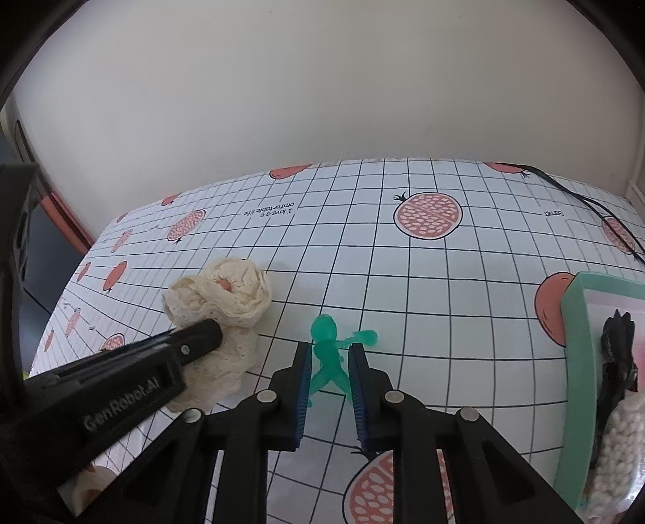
**Question:** Camera distance of the point at column 234, row 132? Roughly is fine.
**Answer:** In camera coordinates, the point at column 234, row 132 has a depth of 372 mm.

**Question:** Give me the range from the camera to the point at column 530, row 241. Roughly is fine.
**Answer:** Measured from the camera, the point at column 530, row 241 is 155 mm away.

**Question:** Which of the point at column 223, row 329 or the point at column 249, row 182 is the shorter distance from the camera?
**Answer:** Looking at the point at column 223, row 329 and the point at column 249, row 182, what sits nearer the lens is the point at column 223, row 329.

**Question:** Camera distance of the point at column 426, row 342? Roughly is fine.
**Answer:** The camera is separated from the point at column 426, row 342 by 138 mm.

